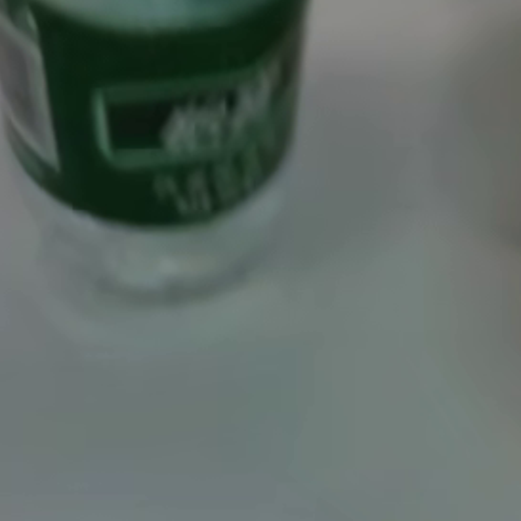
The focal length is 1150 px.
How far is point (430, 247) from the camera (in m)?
0.266
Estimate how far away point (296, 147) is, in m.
0.274
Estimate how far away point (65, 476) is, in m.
0.235
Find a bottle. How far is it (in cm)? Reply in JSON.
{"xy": [147, 79], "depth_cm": 19.0}
